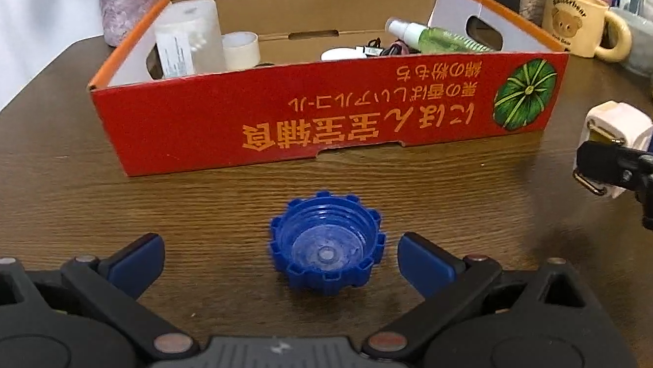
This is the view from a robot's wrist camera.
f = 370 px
How far back from the lens is the yellow bear mug?
Answer: 0.330 m.
Before the grasp: does the cap at (326,244) fit within a 0.02 m grip aperture? Answer yes or no.
Answer: No.
Judging from the image, how far is the yellow bear mug at (577,15) from the cap at (326,244)?
Answer: 0.442 m.
